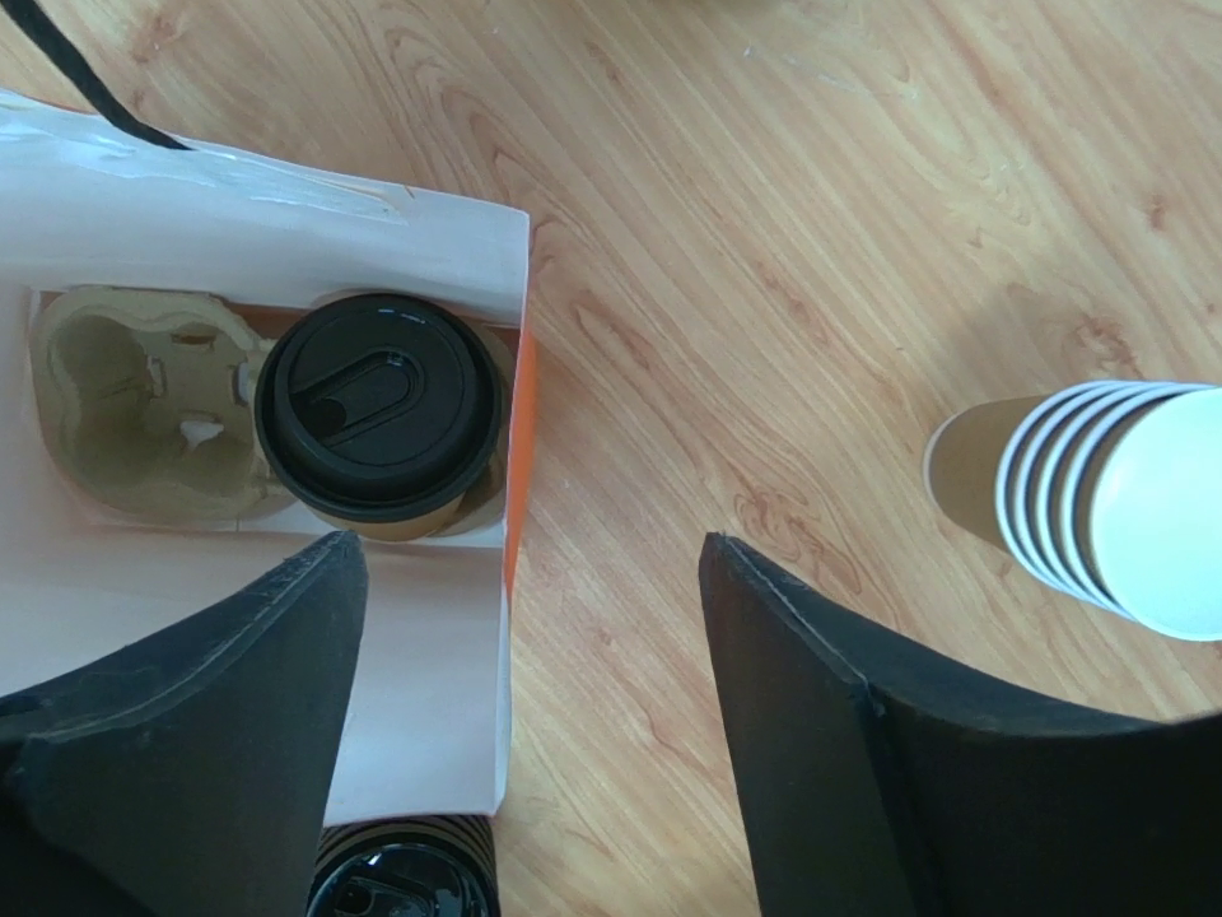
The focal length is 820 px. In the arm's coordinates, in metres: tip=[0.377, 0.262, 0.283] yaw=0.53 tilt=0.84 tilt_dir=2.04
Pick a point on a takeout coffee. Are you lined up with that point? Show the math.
Takeout coffee: at (385, 405)
Where the gripper would land if lowered straight down: (505, 465)
Error right in the picture ~ -0.045 m
Error up in the picture ~ 0.029 m
Picture right, in the arm's axes = (cos(yaw), sin(yaw)) = (cos(0.53), sin(0.53)) = (0.863, 0.506)
Picture up, in the arm's axes = (-sin(yaw), cos(yaw)) = (-0.506, 0.863)
Move = error right * picture right + error up * picture up = -0.045 * (0.863, 0.506) + 0.029 * (-0.506, 0.863) = (-0.054, 0.002) m
Target = tip + move = (0.377, 0.262) + (-0.054, 0.002) = (0.323, 0.264) m
Length of the move = sqrt((-0.054)**2 + 0.002**2) = 0.054 m
Lined up (within 0.02 m)? 0.054 >= 0.02, so no
